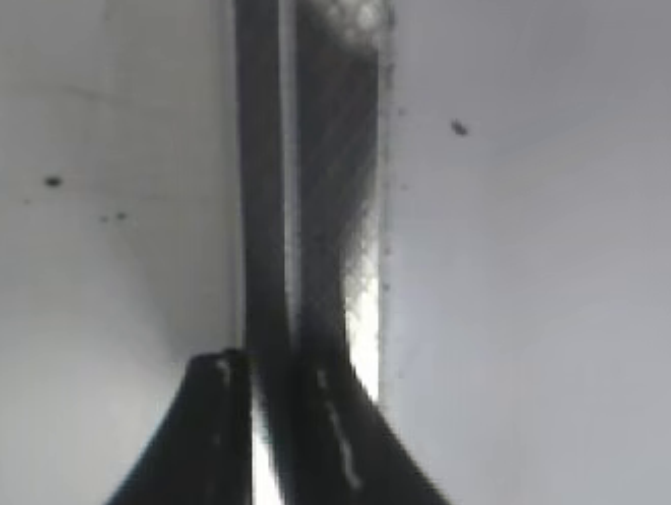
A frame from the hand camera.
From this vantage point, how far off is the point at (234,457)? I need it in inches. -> 3.8
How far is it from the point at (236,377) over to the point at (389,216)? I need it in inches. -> 1.1
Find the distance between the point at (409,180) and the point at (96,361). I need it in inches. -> 1.8
